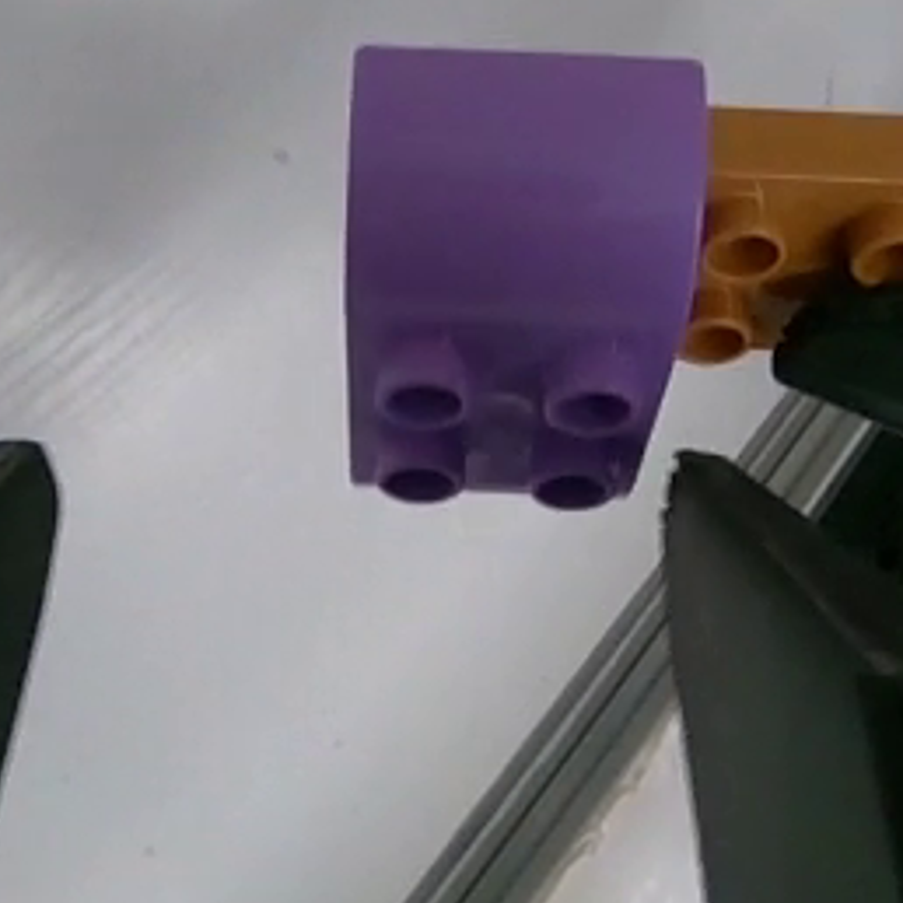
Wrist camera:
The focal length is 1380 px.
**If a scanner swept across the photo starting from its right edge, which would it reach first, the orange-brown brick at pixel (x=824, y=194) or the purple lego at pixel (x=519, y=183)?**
The orange-brown brick.

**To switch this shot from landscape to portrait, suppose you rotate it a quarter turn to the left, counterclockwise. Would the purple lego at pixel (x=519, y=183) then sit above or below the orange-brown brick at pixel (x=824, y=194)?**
Below.

